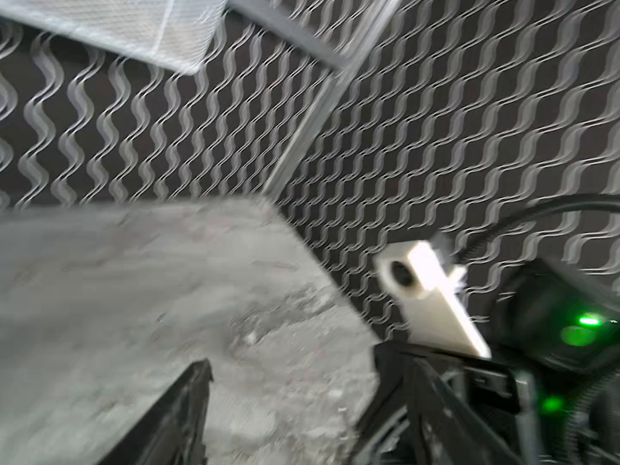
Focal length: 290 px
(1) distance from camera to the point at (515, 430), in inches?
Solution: The point at (515, 430) has a depth from the camera of 6.6 inches.
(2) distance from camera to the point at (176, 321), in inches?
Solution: The point at (176, 321) has a depth from the camera of 17.8 inches.
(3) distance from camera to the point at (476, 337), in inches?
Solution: The point at (476, 337) has a depth from the camera of 7.6 inches.
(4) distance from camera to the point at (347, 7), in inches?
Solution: The point at (347, 7) has a depth from the camera of 22.3 inches.
